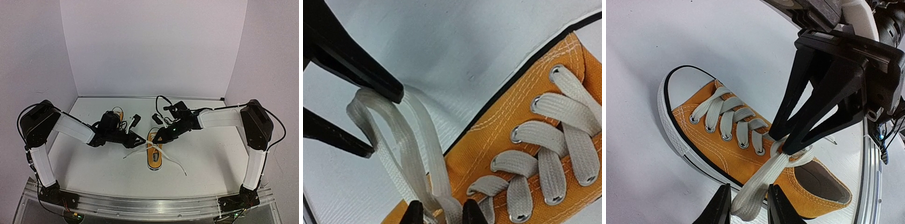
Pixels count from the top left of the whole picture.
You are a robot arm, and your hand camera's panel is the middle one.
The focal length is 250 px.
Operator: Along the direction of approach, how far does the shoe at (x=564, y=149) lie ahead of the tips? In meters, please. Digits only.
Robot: 0.010
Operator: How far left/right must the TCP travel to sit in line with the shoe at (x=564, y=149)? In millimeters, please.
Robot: right by 49
